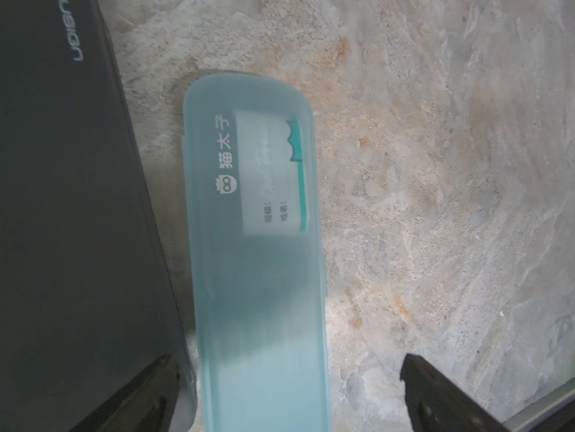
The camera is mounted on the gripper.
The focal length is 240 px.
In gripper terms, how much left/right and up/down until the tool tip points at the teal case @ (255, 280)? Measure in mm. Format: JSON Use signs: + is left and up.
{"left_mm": 21, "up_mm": 2}
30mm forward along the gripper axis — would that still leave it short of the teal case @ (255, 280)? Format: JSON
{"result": true}
